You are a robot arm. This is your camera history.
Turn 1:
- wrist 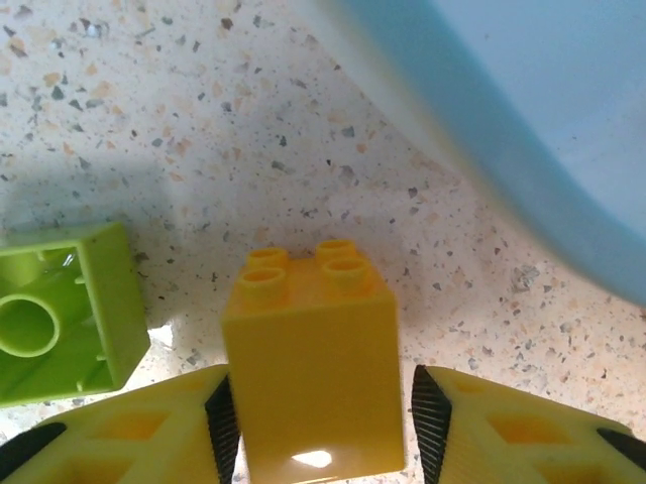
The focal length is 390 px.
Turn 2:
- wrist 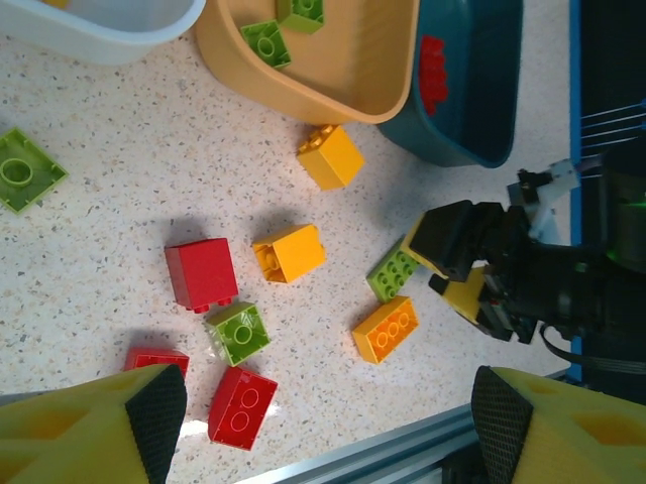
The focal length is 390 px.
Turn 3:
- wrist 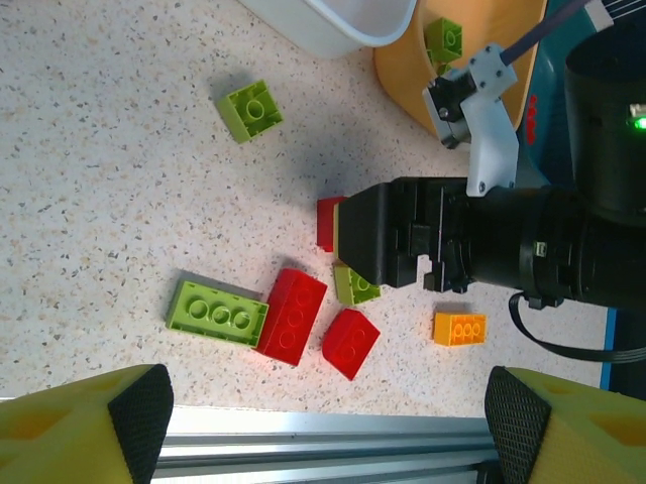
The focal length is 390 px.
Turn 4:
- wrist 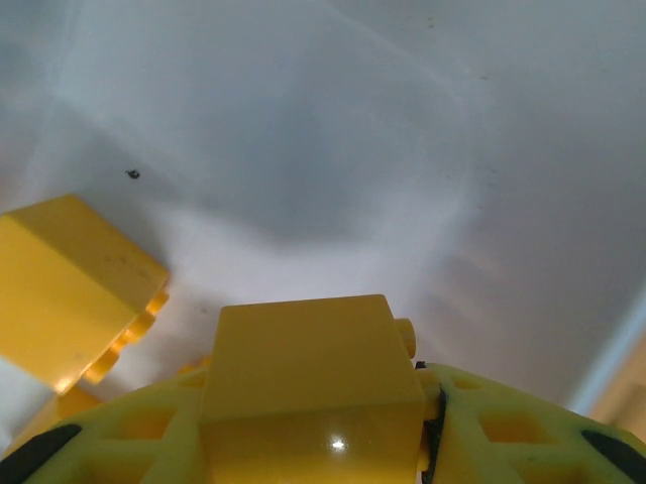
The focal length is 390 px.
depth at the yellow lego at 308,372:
0.072 m
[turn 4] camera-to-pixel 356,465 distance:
0.071 m
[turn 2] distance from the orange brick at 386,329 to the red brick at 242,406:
0.145 m
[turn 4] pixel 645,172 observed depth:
0.137 m
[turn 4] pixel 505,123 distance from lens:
0.123 m
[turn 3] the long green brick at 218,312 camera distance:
0.263 m
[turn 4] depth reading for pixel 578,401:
0.164 m
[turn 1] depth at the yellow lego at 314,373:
0.078 m
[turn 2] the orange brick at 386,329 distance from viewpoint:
0.351 m
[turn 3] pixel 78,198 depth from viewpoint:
0.224 m
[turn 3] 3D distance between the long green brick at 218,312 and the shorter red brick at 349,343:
0.109 m
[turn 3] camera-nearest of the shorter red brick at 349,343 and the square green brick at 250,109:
the square green brick
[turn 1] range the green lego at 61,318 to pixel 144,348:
0.021 m
